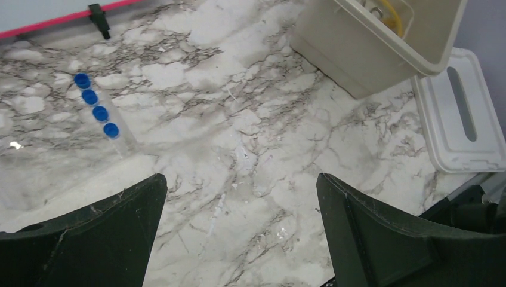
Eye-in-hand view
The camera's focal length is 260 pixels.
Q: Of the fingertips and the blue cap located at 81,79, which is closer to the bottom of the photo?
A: the fingertips
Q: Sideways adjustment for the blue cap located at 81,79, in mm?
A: left: 160 millimetres
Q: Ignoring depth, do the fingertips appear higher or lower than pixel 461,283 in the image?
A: higher
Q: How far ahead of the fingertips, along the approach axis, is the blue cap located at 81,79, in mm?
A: about 129 millimetres
